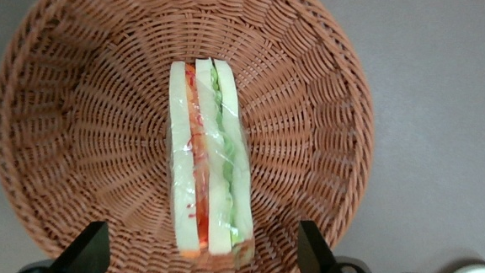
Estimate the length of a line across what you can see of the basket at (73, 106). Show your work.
Real size ≈ 29.1 cm
Opposite edges: (27, 14), (339, 239)
Size in the image = sqrt((339 - 27)^2 + (239 - 14)^2) = 385 px
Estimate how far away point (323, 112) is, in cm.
27.4
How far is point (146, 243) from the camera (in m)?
0.304
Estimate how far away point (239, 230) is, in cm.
19.8
